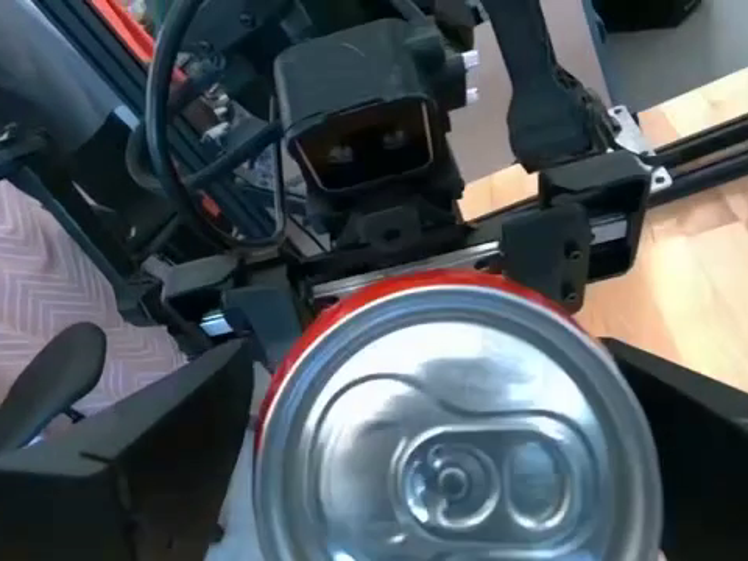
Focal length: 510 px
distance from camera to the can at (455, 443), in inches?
3

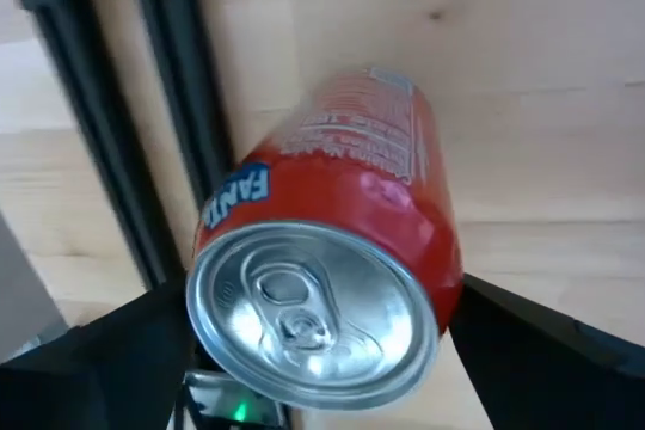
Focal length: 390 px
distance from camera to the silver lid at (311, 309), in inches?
3

